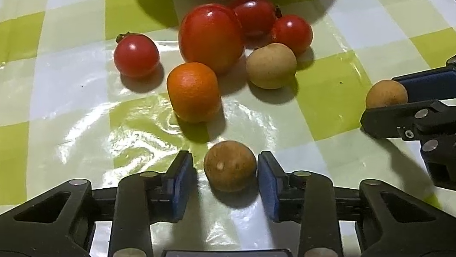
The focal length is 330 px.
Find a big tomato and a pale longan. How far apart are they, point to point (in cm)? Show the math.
Big tomato: pixel (211, 38), depth ≈ 18.0 cm
Pale longan: pixel (270, 65), depth ≈ 18.3 cm
Offset in the image plane ≈ 3.6 cm
Depth offset = 18.3 − 18.0 = 0.3 cm
Distance = √(offset in the image plane² + depth offset²) = √(3.6² + 0.3²) = 3.6 cm
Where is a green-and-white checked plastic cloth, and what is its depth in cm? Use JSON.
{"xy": [11, 35], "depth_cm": 22.5}
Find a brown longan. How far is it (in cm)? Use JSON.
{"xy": [229, 166], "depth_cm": 14.0}
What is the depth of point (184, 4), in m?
0.244
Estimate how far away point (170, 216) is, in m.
0.102
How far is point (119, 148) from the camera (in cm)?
17.2
